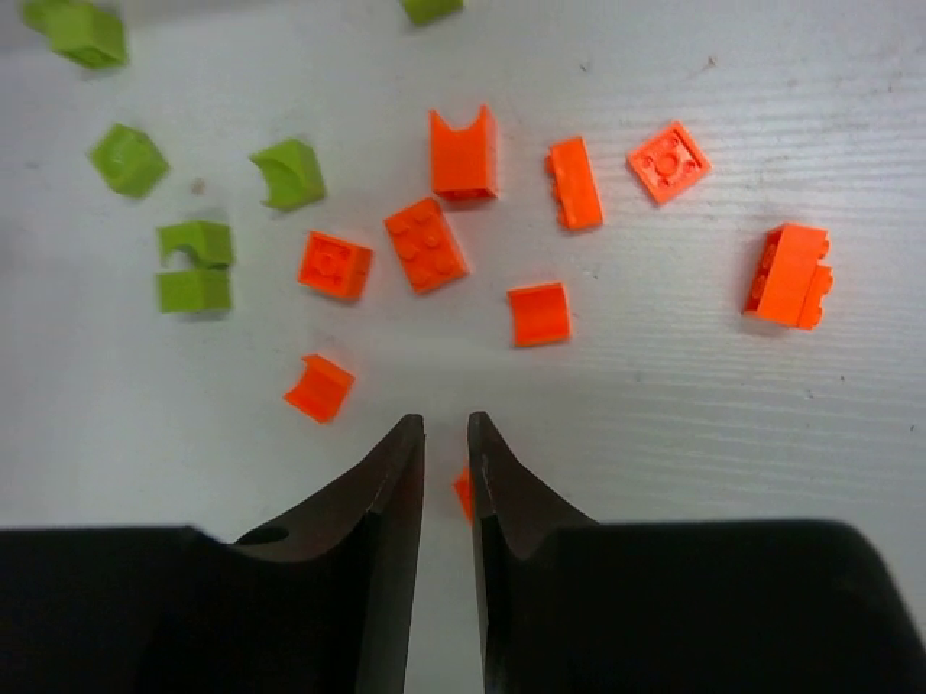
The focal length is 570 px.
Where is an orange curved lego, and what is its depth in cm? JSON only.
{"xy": [465, 172], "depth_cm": 15.4}
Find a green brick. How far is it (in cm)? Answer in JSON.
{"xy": [126, 158], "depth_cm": 18.4}
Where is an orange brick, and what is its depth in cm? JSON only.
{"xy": [336, 266], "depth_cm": 16.6}
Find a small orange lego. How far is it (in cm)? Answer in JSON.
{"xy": [670, 162], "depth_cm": 15.3}
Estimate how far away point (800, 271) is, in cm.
13.6
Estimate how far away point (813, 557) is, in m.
0.032
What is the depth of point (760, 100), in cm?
14.9
